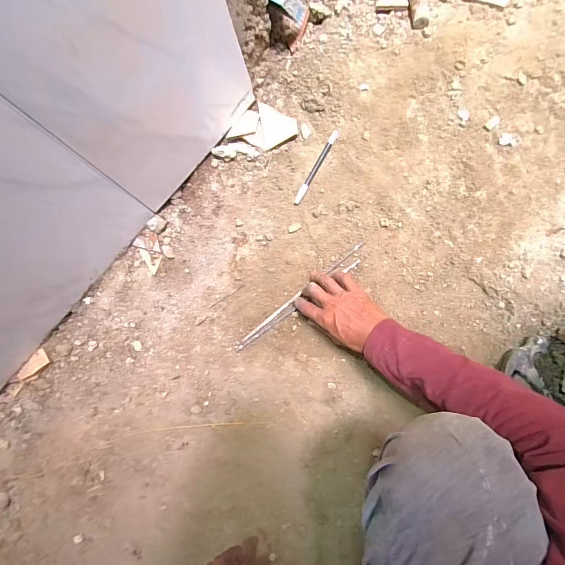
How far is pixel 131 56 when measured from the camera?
0.45 metres

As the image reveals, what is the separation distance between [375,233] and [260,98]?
368mm

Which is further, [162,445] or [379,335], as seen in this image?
[162,445]

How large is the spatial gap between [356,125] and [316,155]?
0.09 metres

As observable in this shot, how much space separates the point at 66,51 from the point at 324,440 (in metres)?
0.61

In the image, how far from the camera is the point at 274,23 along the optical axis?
0.66m

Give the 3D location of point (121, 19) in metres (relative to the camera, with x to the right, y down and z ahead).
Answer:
(-0.186, -0.305, 0.420)

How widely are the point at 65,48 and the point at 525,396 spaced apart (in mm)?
620

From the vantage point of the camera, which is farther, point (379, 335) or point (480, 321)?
point (480, 321)

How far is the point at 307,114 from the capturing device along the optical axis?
641mm

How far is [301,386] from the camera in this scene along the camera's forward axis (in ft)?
1.83

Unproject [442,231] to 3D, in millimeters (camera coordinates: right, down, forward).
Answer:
(275, -86, 559)

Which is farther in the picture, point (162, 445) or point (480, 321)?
point (162, 445)

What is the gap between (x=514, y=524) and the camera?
19.9cm

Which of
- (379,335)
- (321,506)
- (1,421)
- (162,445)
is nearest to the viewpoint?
(379,335)

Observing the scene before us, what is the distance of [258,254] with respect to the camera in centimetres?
62.3

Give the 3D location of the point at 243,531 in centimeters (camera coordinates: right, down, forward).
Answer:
(-6.3, 41.8, 54.2)

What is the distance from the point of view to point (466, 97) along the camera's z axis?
58.6 centimetres

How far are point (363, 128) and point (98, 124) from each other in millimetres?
416

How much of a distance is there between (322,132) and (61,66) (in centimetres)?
39.9

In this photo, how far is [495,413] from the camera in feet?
1.08

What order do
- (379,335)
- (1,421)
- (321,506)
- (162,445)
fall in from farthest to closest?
(1,421), (162,445), (321,506), (379,335)

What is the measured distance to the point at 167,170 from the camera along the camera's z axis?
634 millimetres
